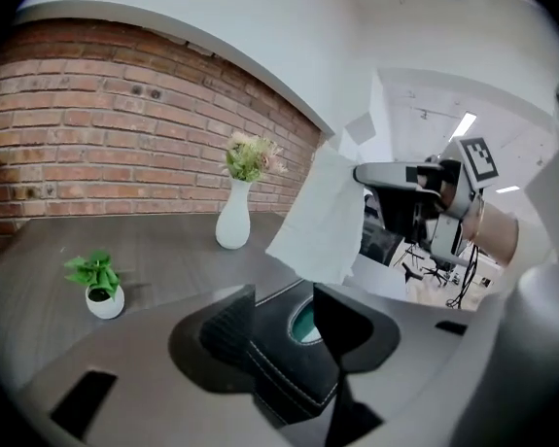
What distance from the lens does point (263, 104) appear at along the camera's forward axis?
62.5 centimetres

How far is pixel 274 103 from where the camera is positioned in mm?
662

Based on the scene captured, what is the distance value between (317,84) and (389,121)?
2943 millimetres

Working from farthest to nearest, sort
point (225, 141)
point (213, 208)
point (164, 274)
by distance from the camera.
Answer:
1. point (213, 208)
2. point (225, 141)
3. point (164, 274)

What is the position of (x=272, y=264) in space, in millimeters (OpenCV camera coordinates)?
(-20, 119, 415)

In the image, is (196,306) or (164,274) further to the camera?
(164,274)

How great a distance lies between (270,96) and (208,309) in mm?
910

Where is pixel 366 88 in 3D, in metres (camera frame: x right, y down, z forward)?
(0.639, -0.980, 0.730)

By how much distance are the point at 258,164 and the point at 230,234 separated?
0.210 m

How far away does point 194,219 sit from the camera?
1.839ft

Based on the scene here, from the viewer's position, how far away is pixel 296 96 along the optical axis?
1.973 ft

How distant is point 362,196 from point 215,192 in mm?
635

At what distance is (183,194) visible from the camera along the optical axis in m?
0.547

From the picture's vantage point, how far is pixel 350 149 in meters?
1.098

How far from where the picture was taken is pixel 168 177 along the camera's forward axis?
48.0cm

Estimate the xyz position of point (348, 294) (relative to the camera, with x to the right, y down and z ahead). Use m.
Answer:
(0.039, 0.041, 0.075)

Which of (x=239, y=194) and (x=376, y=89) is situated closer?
(x=239, y=194)

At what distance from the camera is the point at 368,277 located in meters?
0.449

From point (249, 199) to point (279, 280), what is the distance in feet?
1.830

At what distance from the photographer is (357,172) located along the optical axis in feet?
0.565

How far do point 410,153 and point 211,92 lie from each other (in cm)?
546.1

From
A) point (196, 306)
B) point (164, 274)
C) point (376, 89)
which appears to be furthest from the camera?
point (376, 89)

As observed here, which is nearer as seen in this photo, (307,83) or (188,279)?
(188,279)
